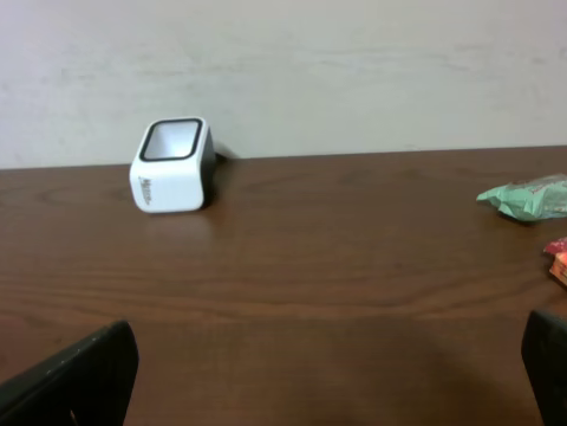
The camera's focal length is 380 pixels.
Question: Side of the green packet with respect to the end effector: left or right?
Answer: right

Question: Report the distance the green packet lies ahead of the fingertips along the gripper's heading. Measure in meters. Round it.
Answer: 0.30 m

